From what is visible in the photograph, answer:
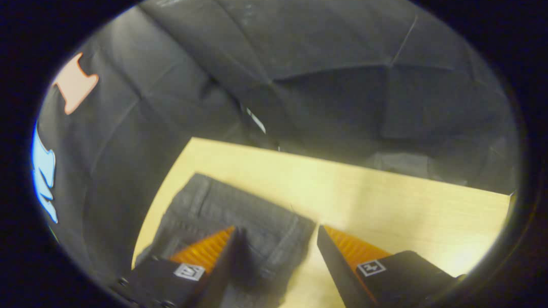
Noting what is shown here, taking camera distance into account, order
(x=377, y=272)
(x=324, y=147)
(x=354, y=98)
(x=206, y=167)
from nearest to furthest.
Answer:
(x=377, y=272), (x=206, y=167), (x=354, y=98), (x=324, y=147)

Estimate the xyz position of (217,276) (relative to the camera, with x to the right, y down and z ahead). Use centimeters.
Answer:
(-3.5, 8.2, 6.7)

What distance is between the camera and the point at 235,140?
2.146 feet

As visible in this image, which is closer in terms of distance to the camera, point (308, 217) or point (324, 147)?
point (308, 217)

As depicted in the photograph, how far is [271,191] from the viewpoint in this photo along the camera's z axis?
19.9cm

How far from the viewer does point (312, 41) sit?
0.946 ft

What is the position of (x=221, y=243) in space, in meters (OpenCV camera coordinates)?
(-0.041, 0.077, 0.104)

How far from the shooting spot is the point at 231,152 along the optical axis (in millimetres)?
279

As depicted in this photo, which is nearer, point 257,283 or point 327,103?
point 257,283

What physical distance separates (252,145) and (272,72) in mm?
382

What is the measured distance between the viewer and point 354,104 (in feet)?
1.304

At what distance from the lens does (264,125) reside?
60.0 centimetres

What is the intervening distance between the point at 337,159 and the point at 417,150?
340 mm

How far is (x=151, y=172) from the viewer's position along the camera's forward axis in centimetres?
43.6

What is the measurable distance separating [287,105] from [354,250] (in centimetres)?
46.6

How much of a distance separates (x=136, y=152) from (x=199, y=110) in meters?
0.283

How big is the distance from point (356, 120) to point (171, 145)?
61.3cm

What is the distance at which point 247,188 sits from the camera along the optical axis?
0.216 m

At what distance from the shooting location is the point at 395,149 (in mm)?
483

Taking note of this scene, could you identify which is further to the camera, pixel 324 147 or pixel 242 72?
pixel 324 147

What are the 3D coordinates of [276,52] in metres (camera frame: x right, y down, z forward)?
(0.004, -0.293, 0.343)

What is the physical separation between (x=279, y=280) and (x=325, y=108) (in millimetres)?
462

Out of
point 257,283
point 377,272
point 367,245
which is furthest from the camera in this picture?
point 257,283
